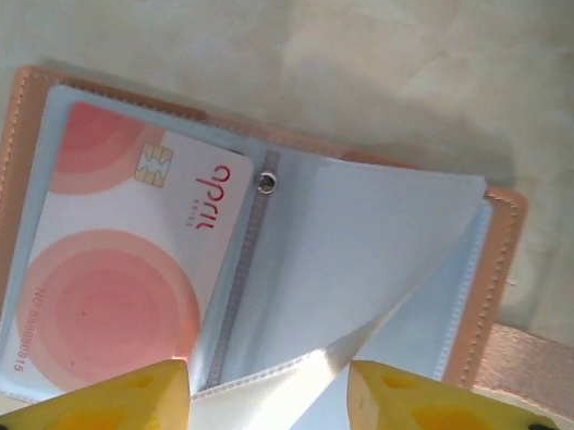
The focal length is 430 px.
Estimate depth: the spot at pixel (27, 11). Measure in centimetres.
Approximately 12.9 cm.

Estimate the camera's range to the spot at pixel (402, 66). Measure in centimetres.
Approximately 13.3 cm.

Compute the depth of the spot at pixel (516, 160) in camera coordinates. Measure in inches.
Approximately 5.4 in.

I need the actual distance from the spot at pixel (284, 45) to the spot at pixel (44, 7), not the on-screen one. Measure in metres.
Approximately 0.076 m.

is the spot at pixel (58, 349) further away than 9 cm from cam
Yes.

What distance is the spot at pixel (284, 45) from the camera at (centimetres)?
Approximately 13.2 cm.

